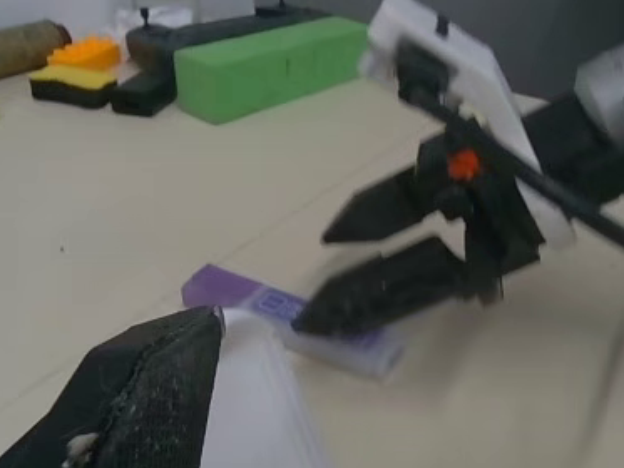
Input: In this picture, how far from the camera is the surface at <405, 335> (centimeters)?
Output: Its depth is about 30.9 cm.
Input: Distance from camera to the surface at <362, 318>: does it exceed 30 cm?
Output: No
Input: How far is the surface at <576, 395> from me, looking through this camera (centimeters)?
Output: Maybe 27.2 cm.
Input: closest to cam between the surface at <136, 406> and the surface at <134, 112>?
Output: That would be the surface at <136, 406>.
Input: Which is the closer of the two, the surface at <97, 453> or the surface at <482, 236>?
Output: The surface at <97, 453> is closest.
Input: I'm wondering how far the surface at <97, 453> is from the surface at <134, 112>. Report lengths in centimeters.
Output: ~54.4 cm
Input: What is the true 3D distance from the surface at <136, 406> to the surface at <576, 395> (centimeters)?
Output: It's about 24.6 cm.
